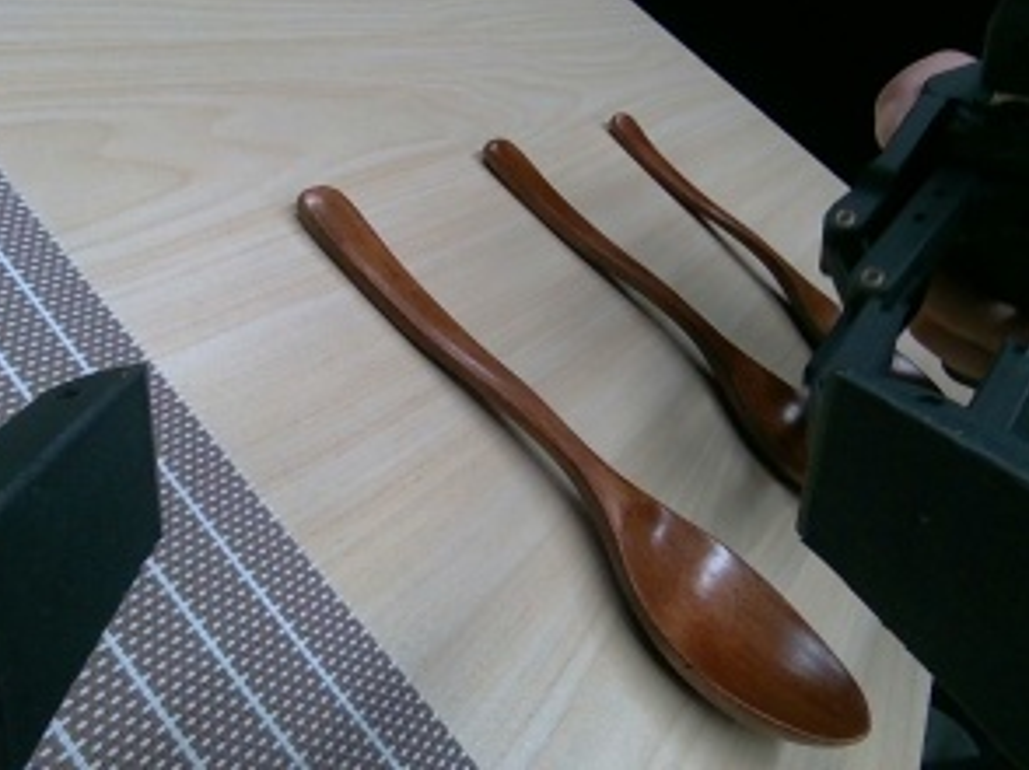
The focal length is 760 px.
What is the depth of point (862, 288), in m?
0.188
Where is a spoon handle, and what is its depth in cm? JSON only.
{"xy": [334, 218], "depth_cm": 20.9}
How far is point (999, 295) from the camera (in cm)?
21.8
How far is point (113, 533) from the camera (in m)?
0.081
